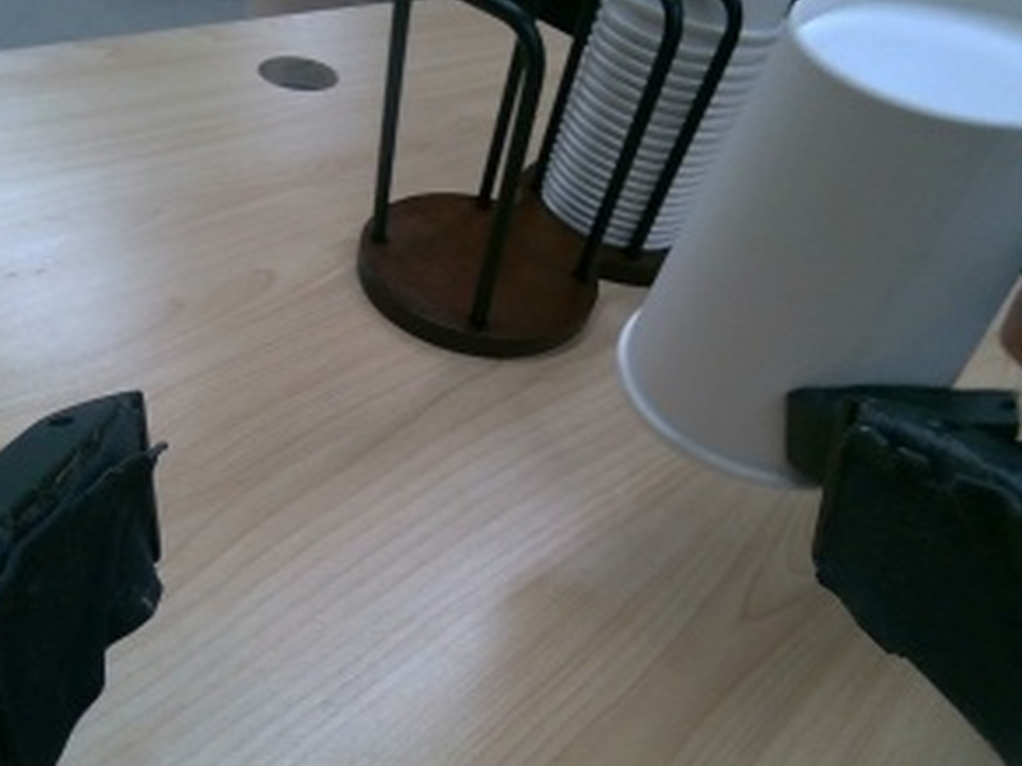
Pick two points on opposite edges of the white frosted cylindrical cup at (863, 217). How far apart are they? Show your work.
Actual size ≈ 6.2 cm
Endpoints: (729, 135), (998, 299)
Apparent size = √((998 − 729)² + (299 − 135)²) = 315 px
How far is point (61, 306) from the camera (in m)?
0.29
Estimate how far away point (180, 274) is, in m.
0.31
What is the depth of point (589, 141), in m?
0.34
